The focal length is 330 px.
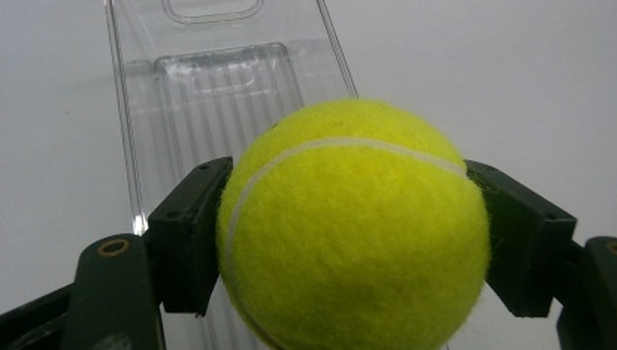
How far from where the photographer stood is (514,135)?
25.0 cm

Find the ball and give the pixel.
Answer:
[354, 226]

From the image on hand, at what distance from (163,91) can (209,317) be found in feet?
0.49

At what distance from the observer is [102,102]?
21.3cm

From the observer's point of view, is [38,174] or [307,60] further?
[307,60]

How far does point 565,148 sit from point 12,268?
38.2cm

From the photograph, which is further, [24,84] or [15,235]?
[24,84]

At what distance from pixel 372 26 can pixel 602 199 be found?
0.22 metres

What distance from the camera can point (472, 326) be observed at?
20.1cm

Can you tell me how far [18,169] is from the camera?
7.69 inches

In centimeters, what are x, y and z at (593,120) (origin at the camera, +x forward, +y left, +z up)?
(26.6, -23.6, 4.5)

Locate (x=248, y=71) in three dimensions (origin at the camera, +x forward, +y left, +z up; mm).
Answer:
(233, 43, 75)

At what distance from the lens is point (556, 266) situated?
0.227ft

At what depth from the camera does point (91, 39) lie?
225 mm

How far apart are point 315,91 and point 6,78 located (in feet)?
0.67

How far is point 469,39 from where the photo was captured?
0.896ft

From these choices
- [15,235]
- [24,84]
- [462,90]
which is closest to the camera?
[15,235]

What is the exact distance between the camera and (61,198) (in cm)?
19.3
